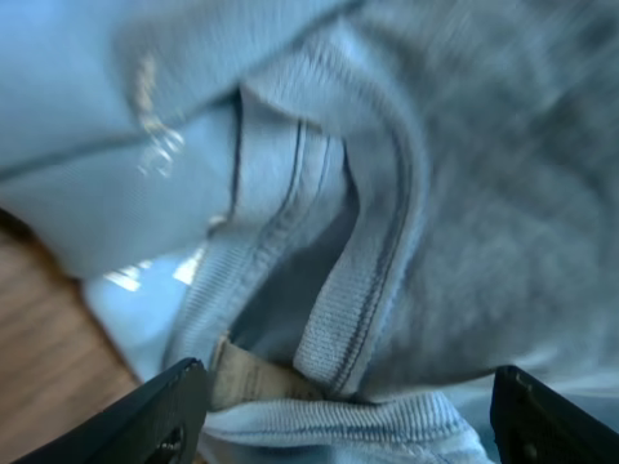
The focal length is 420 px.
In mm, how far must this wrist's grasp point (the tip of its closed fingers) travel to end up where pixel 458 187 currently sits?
63

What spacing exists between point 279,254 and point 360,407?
5.4 cm

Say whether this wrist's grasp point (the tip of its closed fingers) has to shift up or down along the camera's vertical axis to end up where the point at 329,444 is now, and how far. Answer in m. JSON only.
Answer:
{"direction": "down", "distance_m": 0.029}

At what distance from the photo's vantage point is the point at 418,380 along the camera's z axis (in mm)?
119

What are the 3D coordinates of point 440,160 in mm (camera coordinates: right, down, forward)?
(38, -21, 120)

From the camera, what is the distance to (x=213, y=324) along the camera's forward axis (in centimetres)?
14.6

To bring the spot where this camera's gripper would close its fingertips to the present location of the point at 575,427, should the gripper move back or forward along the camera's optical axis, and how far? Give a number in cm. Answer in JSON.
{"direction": "back", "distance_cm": 3.4}

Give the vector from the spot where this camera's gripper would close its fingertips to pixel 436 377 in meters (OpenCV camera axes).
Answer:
(0.028, 0.008, 0.023)

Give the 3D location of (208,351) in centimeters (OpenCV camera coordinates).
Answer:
(-3.4, 4.1, 14.7)

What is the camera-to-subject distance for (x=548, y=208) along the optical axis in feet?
0.363

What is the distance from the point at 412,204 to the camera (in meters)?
0.120

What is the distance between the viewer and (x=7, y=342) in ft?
0.471

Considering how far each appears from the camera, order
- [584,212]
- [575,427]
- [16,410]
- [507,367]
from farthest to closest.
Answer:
1. [16,410]
2. [584,212]
3. [507,367]
4. [575,427]

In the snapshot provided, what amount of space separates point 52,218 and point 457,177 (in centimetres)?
11.7

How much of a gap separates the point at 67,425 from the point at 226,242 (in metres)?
0.083

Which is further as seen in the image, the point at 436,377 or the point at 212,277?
the point at 212,277

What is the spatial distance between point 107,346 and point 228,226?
0.220ft

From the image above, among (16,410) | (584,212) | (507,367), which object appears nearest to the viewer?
(507,367)

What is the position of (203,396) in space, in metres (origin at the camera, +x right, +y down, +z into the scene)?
(-0.024, 0.037, 0.097)

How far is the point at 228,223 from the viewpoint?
0.463 feet

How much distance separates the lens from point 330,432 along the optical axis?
0.123 metres

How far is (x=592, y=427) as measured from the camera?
60 mm

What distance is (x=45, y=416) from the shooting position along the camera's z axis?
0.147 metres

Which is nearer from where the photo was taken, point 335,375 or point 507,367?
point 507,367

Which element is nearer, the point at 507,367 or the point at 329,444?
the point at 507,367

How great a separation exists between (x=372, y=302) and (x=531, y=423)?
5.7 cm

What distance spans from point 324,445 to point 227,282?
60 millimetres
